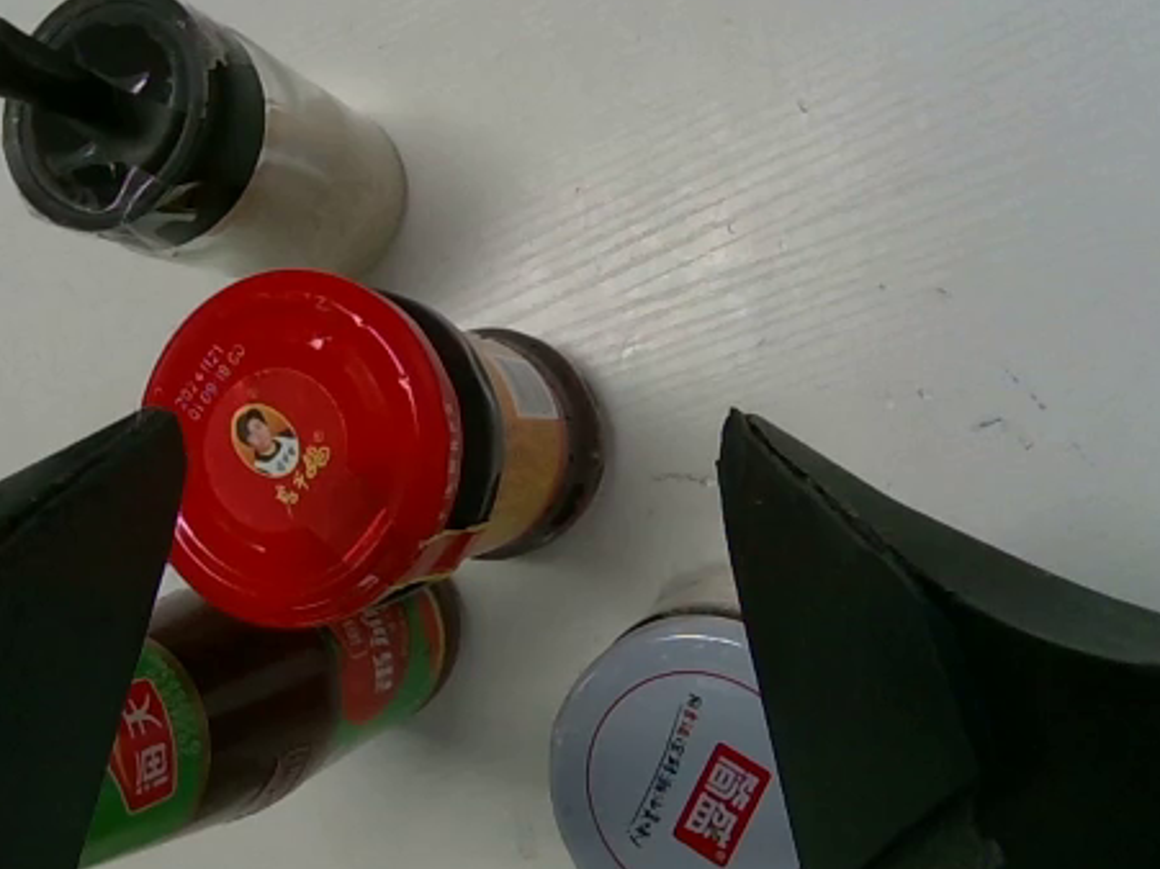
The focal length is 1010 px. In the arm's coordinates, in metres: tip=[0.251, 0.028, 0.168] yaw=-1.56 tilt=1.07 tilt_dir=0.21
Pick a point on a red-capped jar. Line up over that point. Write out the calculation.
Red-capped jar: at (374, 443)
Going straight down, the gripper lands at: (655, 455)
Gap right in the picture ≈ -0.023 m
Gap up in the picture ≈ -0.001 m
Picture right, in the arm's axes = (cos(yaw), sin(yaw)) = (cos(-1.56), sin(-1.56)) = (0.011, -1.000)
Picture up, in the arm's axes = (-sin(yaw), cos(yaw)) = (1.000, 0.011)
Move = gap right * picture right + gap up * picture up = -0.023 * (0.011, -1.000) + (-0.001) * (1.000, 0.011) = (-0.001, 0.023) m
Target = tip + move = (0.251, 0.028) + (-0.001, 0.023) = (0.250, 0.051) m
Length of the move = sqrt((-0.001)^2 + 0.023^2) = 0.023 m
Lined up already (within 0.02 m)? 0.023 >= 0.02, so no
